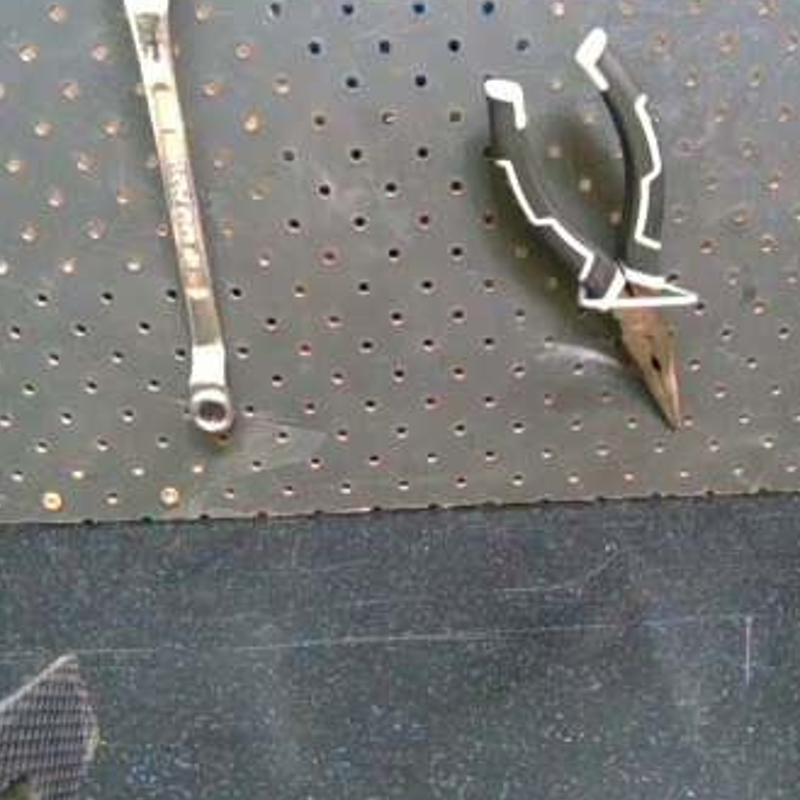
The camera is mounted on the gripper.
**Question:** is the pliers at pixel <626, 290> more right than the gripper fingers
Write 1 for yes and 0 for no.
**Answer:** 1

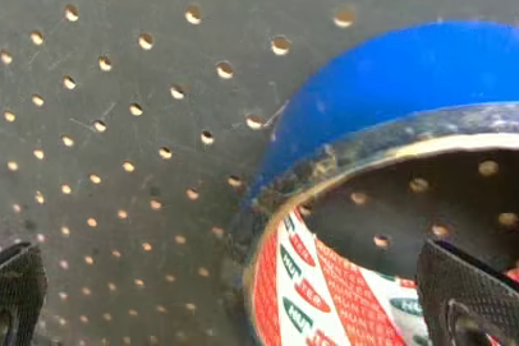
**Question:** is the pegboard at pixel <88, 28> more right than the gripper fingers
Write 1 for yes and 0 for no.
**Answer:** 0

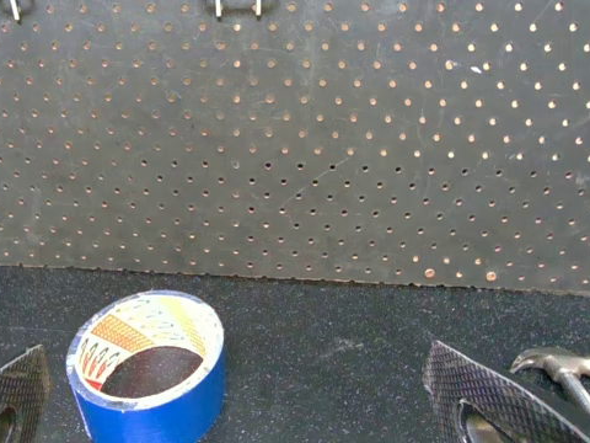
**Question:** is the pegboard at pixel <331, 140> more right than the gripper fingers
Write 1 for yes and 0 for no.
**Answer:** 1

